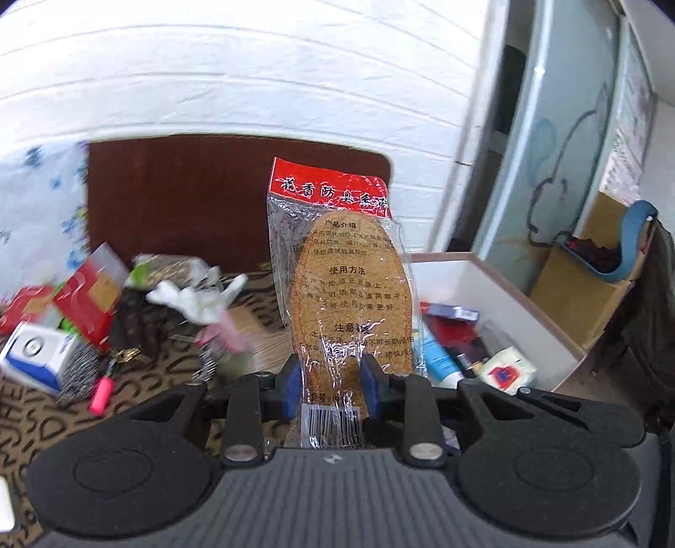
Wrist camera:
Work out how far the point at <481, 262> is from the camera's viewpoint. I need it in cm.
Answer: 47.3
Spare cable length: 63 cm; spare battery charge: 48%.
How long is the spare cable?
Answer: 63 cm
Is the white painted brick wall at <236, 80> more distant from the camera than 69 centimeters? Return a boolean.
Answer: False
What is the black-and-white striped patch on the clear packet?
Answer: It is a barcode.
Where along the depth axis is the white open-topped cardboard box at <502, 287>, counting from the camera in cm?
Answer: 43.8
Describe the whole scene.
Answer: A black two-fingered gripper holds up a packaged brown insole over a table with a patterned cover. Assorted small items lie on the left, and a white open box of goods sits on the right. Behind are a white painted brick wall, a dark brown panel and a pale door.
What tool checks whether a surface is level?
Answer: A spirit level
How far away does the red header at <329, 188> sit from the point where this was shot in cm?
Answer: 20.9
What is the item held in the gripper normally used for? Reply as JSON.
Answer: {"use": "worn inside a shoe as an insole"}
